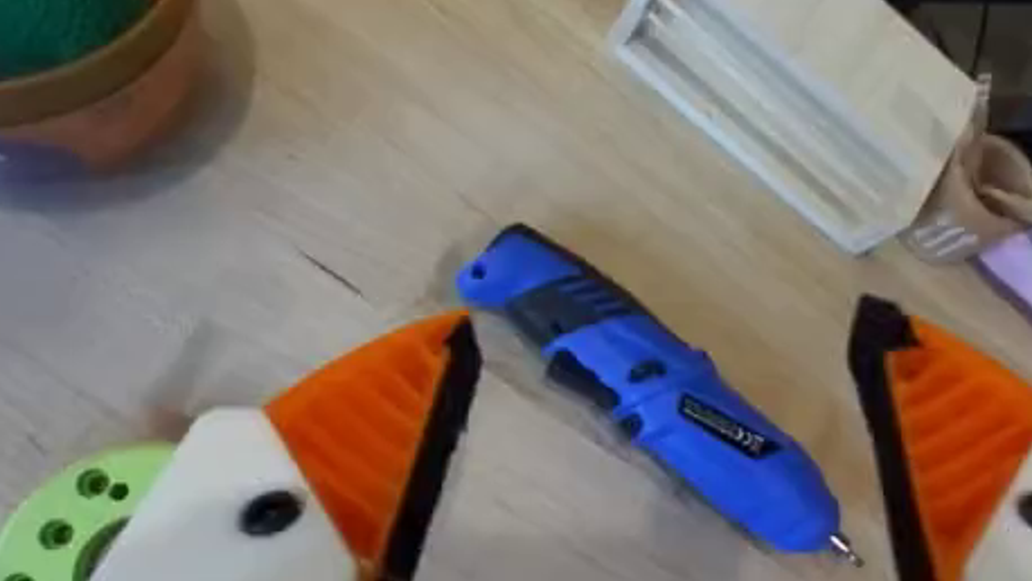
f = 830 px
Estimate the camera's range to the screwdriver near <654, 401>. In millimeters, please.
353 millimeters
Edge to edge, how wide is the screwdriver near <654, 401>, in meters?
0.051 meters
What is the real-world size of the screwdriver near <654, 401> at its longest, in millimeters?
222 millimeters
